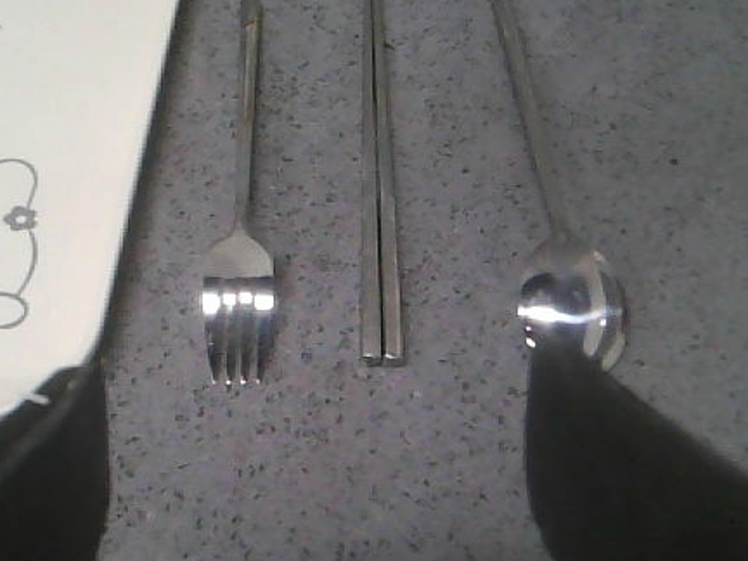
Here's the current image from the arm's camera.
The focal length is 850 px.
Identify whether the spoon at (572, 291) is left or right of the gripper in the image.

I'd say right.

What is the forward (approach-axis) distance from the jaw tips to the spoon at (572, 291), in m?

About 0.170 meters, forward only.

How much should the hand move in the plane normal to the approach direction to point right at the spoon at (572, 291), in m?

It's 0.089 meters right and 0.068 meters down in the gripper's frame.

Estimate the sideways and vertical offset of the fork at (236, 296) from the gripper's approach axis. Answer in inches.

Aligning the claw with the fork at (236, 296) in the end effector's frame takes 1.1 inches left and 2.6 inches down.

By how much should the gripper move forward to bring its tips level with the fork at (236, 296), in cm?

16.2 centimeters ahead.

